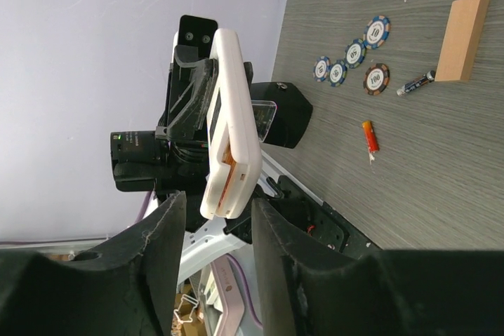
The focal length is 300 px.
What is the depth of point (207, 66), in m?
0.193
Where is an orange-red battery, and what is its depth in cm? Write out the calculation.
Pixel: (367, 125)
Edges: (366, 120), (374, 152)
Apparent span = √((374 − 366)² + (152 − 120)²) = 33 px
Physical span ≈ 4.3 cm
Depth = focal length × physical span / apparent span = 300 × 4.3 / 33 = 39.1 cm
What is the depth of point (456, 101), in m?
0.298
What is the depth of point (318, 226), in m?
0.485
